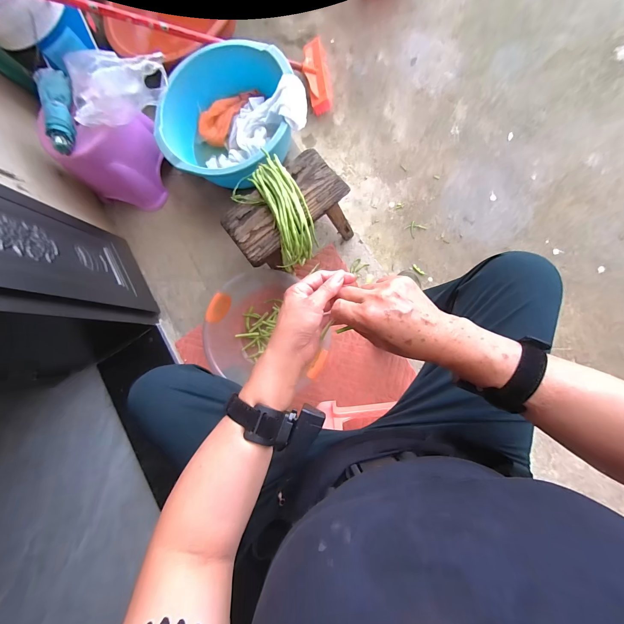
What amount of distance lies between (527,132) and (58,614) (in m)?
1.65

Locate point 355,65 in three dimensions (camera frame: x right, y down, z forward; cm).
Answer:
(12.7, -72.6, 83.6)

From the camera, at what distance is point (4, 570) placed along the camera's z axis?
611 mm

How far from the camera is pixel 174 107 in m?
0.68

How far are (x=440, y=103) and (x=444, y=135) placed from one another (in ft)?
0.30

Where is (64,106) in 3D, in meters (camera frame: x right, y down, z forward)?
(-0.515, -0.428, 0.591)

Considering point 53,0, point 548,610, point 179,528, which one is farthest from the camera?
point 53,0

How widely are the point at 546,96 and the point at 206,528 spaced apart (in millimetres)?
1149

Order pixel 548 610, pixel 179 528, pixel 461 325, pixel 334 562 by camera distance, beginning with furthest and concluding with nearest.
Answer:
pixel 461 325, pixel 179 528, pixel 334 562, pixel 548 610

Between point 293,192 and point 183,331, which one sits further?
point 183,331

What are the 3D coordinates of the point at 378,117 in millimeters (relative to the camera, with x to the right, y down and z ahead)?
(198, -578, 845)

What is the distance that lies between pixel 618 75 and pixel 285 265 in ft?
3.23

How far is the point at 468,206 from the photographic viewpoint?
817 mm

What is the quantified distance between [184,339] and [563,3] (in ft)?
4.31

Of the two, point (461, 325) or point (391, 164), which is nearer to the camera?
point (461, 325)

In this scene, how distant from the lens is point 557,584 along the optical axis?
13.6 centimetres

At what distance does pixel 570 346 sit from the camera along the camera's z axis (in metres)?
0.77

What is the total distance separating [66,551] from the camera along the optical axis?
657 millimetres

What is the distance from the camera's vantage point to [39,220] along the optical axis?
0.56 meters

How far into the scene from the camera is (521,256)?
1.281 feet

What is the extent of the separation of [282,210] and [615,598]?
0.61 meters

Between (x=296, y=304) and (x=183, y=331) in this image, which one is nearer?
(x=296, y=304)

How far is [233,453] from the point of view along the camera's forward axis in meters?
0.26
